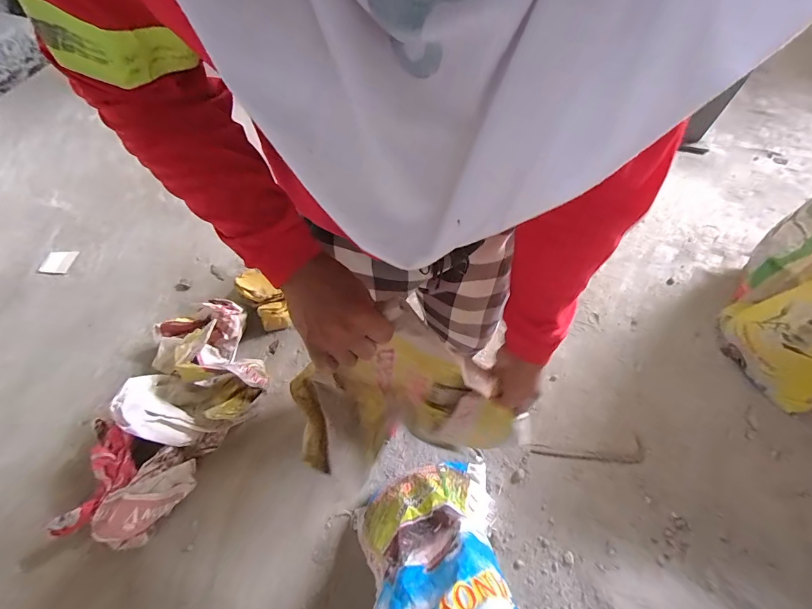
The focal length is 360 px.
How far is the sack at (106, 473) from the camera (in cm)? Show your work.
Edges: (109, 420), (55, 537)
Physical size ≈ 33.6 cm
Size in the image = sqrt((109 - 55)^2 + (537 - 420)^2) = 129 px
Distance from the camera = focal length * physical size / size in the image = 360 * 33.6 / 129 = 93.8 cm
